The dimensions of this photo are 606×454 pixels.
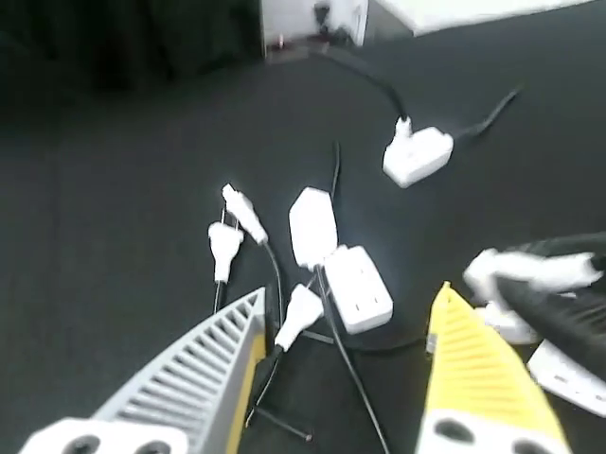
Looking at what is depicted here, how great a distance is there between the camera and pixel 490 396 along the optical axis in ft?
0.270

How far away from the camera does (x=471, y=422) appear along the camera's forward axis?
74mm

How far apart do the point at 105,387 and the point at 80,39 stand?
1.026 ft

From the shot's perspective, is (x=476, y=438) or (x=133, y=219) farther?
(x=133, y=219)

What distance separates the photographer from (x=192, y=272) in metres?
0.289

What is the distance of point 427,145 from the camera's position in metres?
0.331

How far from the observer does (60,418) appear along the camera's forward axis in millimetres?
237

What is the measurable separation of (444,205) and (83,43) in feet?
1.146

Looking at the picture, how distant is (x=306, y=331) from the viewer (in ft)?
0.859

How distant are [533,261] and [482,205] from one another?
16.6cm

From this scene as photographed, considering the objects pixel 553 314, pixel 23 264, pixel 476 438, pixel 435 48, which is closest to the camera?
pixel 476 438

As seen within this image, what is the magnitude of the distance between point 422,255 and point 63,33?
360 millimetres

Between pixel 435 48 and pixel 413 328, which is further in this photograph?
pixel 435 48

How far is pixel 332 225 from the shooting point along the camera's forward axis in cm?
28.7

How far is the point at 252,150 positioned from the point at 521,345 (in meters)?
0.237

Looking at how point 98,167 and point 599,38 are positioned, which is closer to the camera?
point 98,167

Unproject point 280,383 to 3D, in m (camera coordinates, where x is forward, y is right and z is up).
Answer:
(0.244, -0.006, -0.091)

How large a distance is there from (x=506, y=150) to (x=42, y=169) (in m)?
0.376

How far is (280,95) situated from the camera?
40.1 cm

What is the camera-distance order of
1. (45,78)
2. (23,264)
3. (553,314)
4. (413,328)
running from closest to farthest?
(553,314), (413,328), (23,264), (45,78)

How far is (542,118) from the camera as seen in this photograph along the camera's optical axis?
0.369 meters

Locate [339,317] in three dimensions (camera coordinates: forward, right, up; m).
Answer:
(0.268, 0.029, -0.059)

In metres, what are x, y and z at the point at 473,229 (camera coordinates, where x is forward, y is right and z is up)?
(0.304, 0.128, -0.005)
